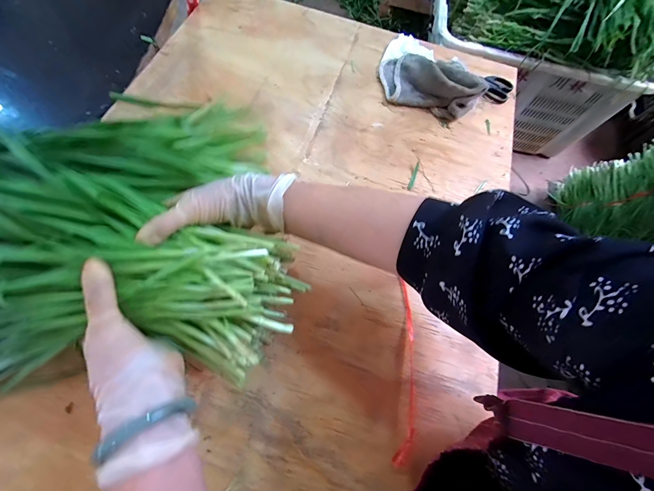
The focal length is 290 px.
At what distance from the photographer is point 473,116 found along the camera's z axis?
0.494 meters

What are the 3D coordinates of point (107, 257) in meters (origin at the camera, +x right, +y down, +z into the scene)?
(-0.178, 0.010, 0.237)

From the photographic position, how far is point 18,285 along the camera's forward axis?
0.239 meters

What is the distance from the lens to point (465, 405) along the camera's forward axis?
0.323 m

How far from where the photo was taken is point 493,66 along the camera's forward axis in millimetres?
555

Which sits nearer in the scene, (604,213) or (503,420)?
(503,420)

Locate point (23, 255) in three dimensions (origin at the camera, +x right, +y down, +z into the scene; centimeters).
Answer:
(-24.8, 0.8, 23.9)

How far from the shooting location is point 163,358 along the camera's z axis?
0.240m

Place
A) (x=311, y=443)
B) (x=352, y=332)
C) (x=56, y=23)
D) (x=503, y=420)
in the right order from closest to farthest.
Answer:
(x=503, y=420) → (x=311, y=443) → (x=352, y=332) → (x=56, y=23)

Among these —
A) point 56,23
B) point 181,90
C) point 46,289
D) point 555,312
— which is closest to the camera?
point 555,312

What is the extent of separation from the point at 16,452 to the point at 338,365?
0.312m

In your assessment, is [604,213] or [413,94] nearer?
[413,94]

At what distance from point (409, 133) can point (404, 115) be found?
3.9 centimetres

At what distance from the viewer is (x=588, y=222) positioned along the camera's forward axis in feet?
3.035

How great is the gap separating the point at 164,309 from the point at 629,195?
114.7 centimetres

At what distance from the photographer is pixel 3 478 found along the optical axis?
0.868 ft

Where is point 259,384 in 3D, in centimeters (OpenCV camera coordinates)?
(-7.2, 14.8, 31.2)

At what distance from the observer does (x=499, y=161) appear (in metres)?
0.468

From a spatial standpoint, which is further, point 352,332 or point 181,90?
point 181,90

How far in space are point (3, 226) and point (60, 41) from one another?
0.481 m

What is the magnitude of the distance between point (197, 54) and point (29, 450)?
56.3cm

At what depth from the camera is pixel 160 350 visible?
0.799 ft

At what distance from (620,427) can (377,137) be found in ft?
1.349
